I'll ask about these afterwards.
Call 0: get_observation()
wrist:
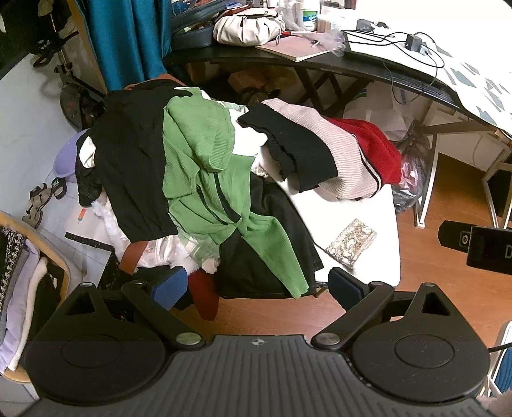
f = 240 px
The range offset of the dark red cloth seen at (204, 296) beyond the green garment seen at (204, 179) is 3.7 in.
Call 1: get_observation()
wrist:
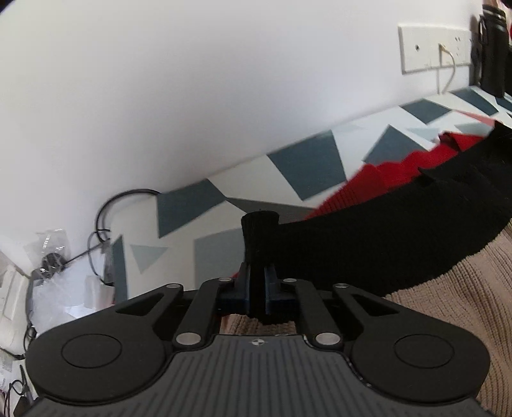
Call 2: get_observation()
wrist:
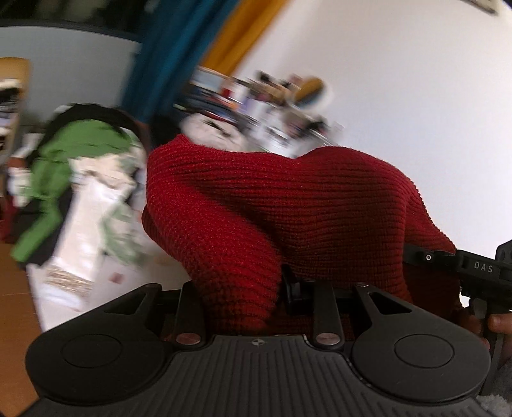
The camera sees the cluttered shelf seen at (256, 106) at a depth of 40.8 in.
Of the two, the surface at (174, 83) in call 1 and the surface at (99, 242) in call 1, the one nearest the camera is the surface at (174, 83) in call 1.
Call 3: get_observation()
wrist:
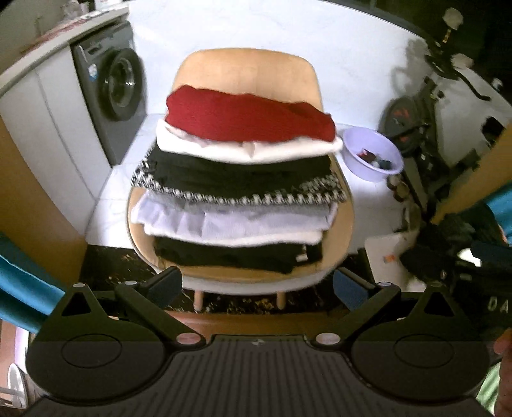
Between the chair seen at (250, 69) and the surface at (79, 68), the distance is 34.2 in.
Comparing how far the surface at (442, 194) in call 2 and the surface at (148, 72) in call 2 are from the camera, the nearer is the surface at (442, 194) in call 2.
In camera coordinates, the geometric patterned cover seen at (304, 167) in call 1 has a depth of 14.3 in.
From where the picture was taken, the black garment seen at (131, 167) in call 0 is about 16.7 in away.
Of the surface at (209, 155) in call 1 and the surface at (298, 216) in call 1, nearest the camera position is the surface at (298, 216) in call 1.
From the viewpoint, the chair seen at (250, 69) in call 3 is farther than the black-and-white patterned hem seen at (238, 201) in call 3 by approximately 4.2 in.
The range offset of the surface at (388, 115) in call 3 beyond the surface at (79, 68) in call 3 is 33.2 in.
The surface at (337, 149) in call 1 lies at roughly 14.7 in from the camera.
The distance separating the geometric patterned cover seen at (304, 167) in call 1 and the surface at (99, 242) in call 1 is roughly 15.1 in.
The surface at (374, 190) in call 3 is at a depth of 57.6 in.
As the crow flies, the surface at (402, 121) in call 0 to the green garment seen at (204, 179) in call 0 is 35.1 in.
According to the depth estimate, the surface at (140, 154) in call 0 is 16.4 in from the camera.
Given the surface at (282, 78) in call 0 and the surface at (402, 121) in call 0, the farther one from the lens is the surface at (282, 78) in call 0.
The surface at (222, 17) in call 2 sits 30.1 in from the camera.
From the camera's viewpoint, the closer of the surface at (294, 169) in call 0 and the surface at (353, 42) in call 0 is the surface at (294, 169) in call 0.
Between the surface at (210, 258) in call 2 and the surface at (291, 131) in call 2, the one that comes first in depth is the surface at (210, 258) in call 2.
